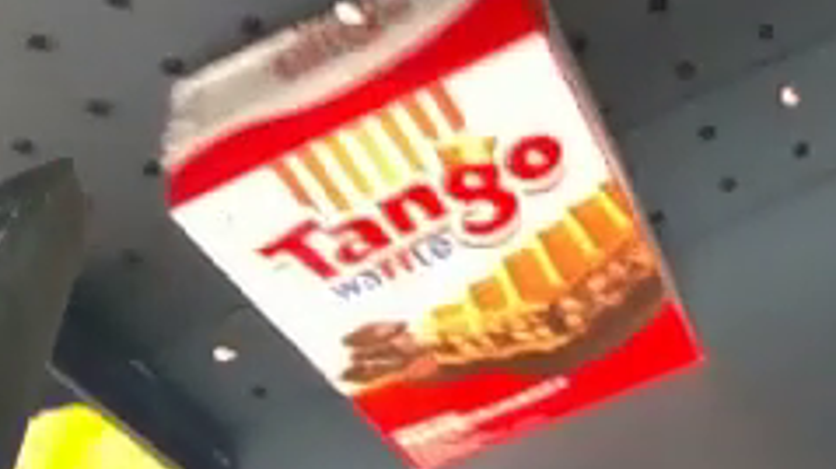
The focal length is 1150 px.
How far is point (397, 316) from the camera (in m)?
0.311
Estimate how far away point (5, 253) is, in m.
0.108
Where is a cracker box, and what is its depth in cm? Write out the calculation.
Location: (404, 197)
Edge pixels: (249, 298), (607, 138)
Span in the image = √((607 - 249)² + (298 - 138)²) = 392 px
Real span ≈ 9.9 cm
Distance from the camera = focal length × real span / span in the image = 1150 × 9.9 / 392 = 29.0 cm
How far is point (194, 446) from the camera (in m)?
0.388
